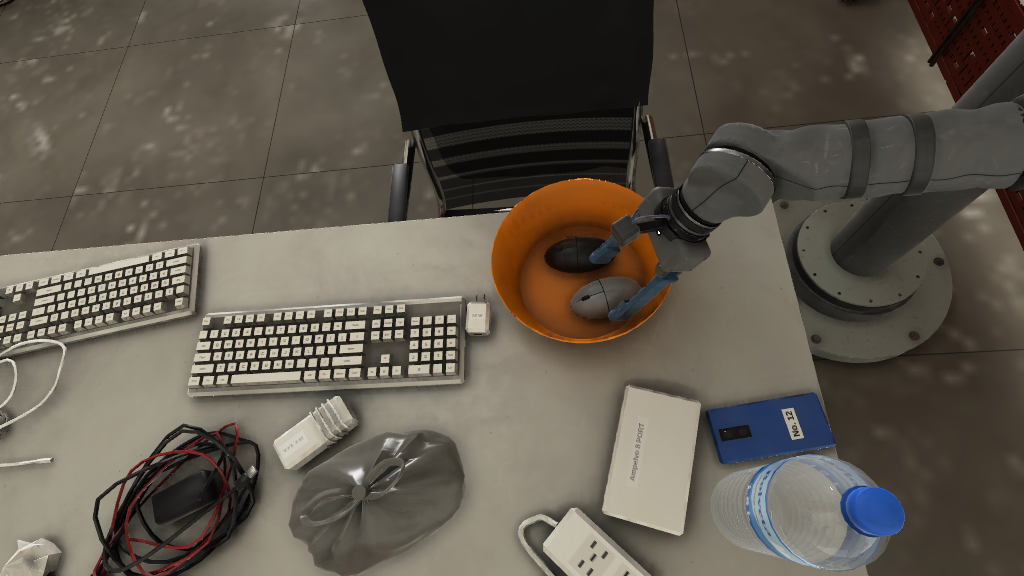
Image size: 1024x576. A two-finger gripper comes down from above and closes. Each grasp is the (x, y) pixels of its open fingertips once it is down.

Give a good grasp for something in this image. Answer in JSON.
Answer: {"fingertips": [[310, 408], [329, 459]]}

